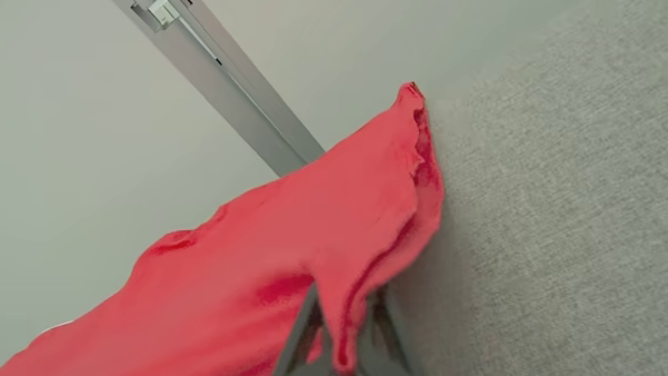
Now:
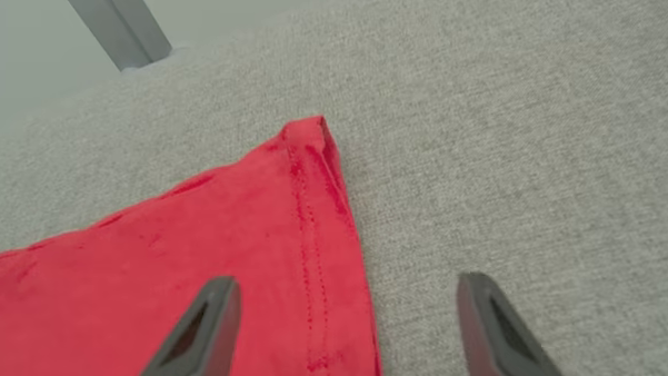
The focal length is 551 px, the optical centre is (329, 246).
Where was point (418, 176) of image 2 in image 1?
[630, 201]
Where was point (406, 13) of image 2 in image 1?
[565, 62]
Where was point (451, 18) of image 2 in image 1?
[616, 54]
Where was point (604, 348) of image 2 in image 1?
out of view
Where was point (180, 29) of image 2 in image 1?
[329, 133]
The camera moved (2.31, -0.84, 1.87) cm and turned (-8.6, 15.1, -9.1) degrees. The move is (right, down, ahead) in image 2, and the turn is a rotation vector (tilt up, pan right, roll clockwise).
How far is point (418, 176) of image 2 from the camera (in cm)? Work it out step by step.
Same point in image 1: (630, 201)
Lens distortion: small
With the camera's turn undone = (630, 201) rotated by (8.6, -15.1, 9.1) degrees = (475, 159)
Disparity in x = 475 − 418 = 57 px
Pixels from centre = 475 − 329 = 146 px
Depth = (focal length × move right − pixels from centre × move ahead) ÷ disparity = (551 × 2.31 − 146 × 1.87) ÷ 57 = (1272.81 − 273.02) ÷ 57 = 999.79 ÷ 57 = 17.5 cm
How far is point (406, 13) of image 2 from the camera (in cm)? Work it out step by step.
Same point in image 1: (565, 62)
Lens distortion: small
With the camera's turn undone = (565, 62) rotated by (8.6, -15.1, 9.1) degrees = (447, 12)
Disparity in x = 447 − 406 = 41 px
Pixels from centre = 447 − 329 = 118 px
Depth = (focal length × move right − pixels from centre × move ahead) ÷ disparity = (551 × 2.31 − 118 × 1.87) ÷ 41 = (1272.81 − 220.66) ÷ 41 = 1052.15 ÷ 41 = 25.7 cm
